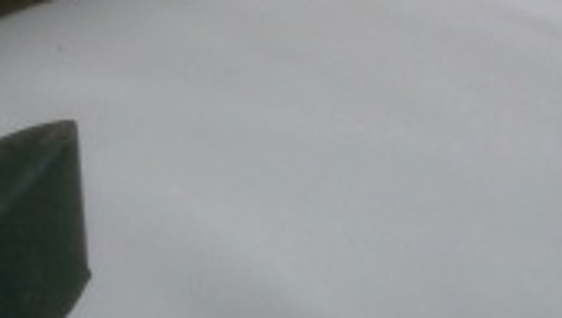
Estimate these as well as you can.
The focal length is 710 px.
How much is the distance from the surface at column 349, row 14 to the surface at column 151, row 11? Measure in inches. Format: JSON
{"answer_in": 4.4}
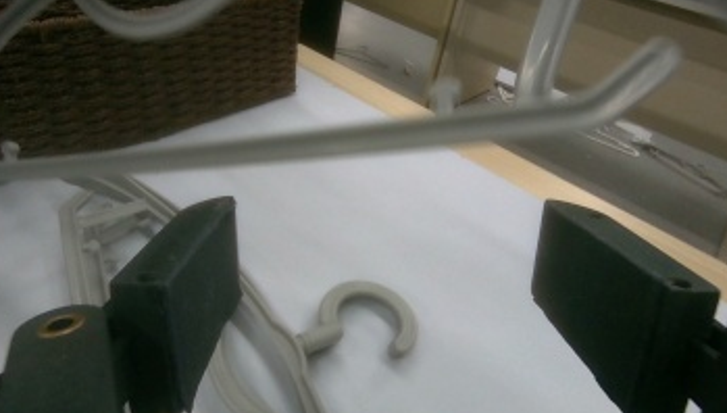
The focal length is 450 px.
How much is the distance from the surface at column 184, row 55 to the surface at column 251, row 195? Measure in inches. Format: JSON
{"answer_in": 5.9}
